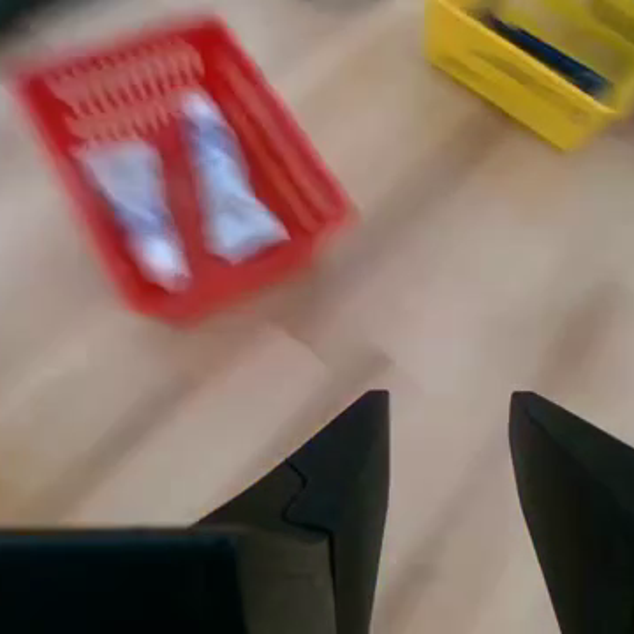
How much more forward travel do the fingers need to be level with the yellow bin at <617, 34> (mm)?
The yellow bin at <617, 34>: 357 millimeters.
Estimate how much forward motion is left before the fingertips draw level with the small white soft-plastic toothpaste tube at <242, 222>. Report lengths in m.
Around 0.217 meters to go.
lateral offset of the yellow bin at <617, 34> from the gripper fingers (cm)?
14.4 centimeters to the right or so.
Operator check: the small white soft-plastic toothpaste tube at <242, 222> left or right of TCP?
That's left.
